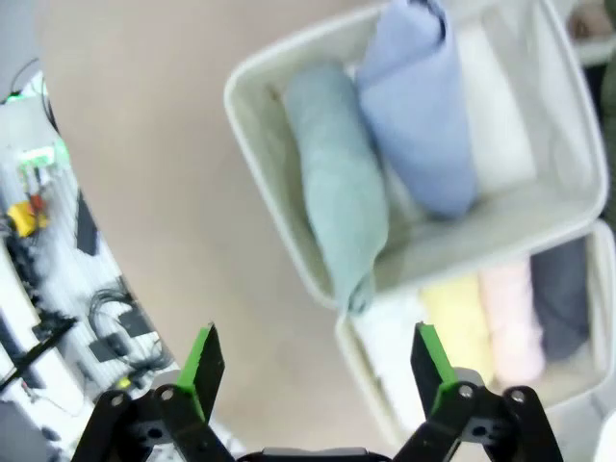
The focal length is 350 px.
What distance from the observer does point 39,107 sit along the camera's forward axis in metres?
0.527

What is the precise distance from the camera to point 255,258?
450 millimetres

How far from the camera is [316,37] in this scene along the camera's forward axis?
228 mm

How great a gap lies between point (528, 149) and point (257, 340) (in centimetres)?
44.2

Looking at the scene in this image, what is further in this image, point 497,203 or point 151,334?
point 151,334

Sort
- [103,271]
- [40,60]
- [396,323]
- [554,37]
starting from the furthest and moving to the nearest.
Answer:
[103,271] > [40,60] > [396,323] > [554,37]

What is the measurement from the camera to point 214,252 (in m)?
0.457

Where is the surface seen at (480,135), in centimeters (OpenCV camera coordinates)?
(18.8, -11.6, 35.0)

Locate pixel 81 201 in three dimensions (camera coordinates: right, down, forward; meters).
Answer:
(-0.487, -0.078, 0.623)

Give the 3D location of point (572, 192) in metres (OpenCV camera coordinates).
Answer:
(0.249, -0.045, 0.269)

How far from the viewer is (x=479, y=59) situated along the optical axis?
321 mm

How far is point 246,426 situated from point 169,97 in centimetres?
55.7

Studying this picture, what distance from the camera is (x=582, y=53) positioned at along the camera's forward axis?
0.290 metres

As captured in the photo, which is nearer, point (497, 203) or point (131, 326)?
point (497, 203)

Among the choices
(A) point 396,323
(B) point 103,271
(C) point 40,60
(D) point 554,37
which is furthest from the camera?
(B) point 103,271

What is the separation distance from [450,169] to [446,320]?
15.7 centimetres

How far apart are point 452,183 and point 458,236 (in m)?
0.052

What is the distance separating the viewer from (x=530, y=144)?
33.9 centimetres

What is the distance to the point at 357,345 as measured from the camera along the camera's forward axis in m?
0.333

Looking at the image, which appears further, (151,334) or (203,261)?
(151,334)

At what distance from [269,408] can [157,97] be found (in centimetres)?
50.9

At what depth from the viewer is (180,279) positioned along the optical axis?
0.482 meters

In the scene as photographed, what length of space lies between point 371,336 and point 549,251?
8.20 inches
